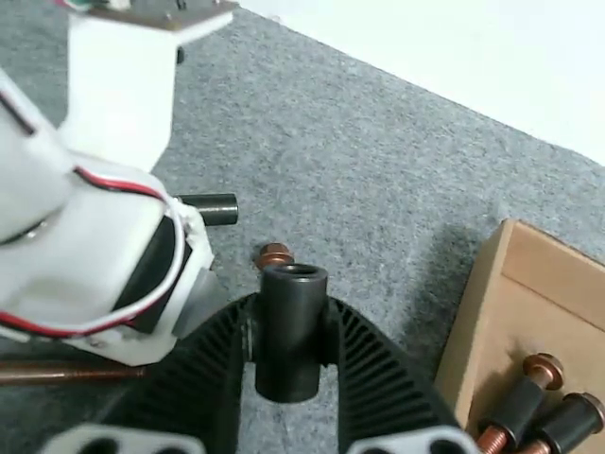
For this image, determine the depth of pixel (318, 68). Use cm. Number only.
39.7

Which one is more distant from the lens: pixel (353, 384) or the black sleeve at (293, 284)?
black sleeve at (293, 284)

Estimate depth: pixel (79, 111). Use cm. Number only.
12.9

